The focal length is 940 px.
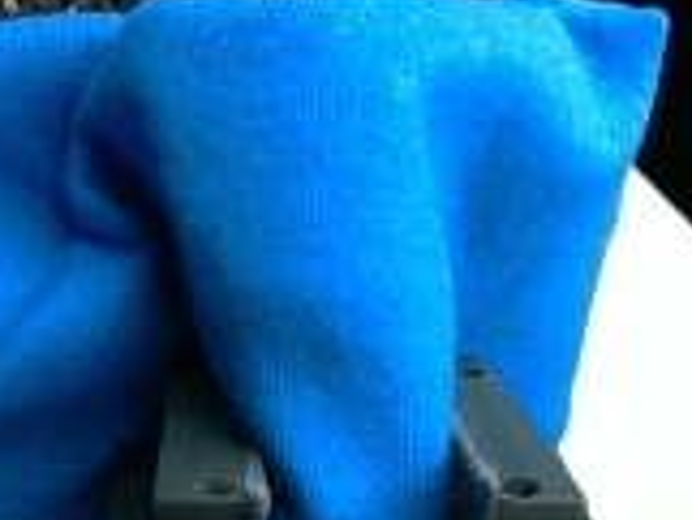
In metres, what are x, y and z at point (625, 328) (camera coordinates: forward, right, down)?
(0.520, 0.148, 0.038)

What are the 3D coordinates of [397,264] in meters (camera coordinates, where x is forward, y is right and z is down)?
(0.080, 0.004, 0.001)

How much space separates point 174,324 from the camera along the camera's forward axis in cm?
9.2

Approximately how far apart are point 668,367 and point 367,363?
1.541 feet

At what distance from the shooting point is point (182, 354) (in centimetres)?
9.3

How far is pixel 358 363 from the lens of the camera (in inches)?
3.13

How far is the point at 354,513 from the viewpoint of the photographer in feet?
0.258

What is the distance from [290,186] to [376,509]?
0.093 ft

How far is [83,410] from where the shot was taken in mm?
90

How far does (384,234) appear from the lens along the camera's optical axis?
0.259 feet

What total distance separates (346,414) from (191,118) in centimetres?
2.8

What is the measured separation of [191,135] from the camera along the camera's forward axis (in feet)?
0.261

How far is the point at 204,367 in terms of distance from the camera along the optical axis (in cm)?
9.3

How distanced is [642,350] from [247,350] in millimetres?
465

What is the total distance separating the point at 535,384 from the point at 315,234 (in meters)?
0.039

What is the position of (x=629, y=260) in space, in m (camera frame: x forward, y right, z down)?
(0.592, 0.170, 0.002)

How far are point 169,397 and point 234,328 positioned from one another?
1.2 cm

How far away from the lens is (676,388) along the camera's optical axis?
1.647ft
